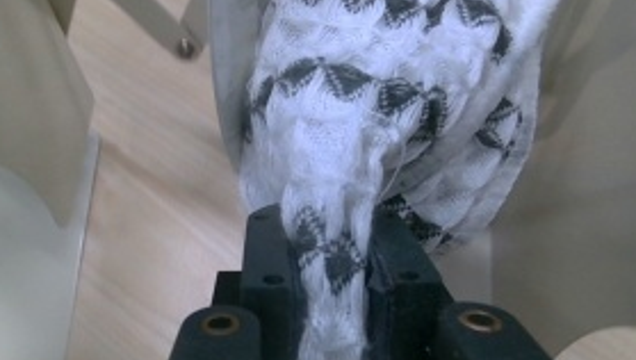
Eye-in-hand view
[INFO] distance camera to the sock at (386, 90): 97 mm
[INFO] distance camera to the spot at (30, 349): 179 mm
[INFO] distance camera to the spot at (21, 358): 176 mm
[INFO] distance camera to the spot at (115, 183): 226 mm
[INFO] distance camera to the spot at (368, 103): 96 mm
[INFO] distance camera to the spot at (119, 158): 235 mm
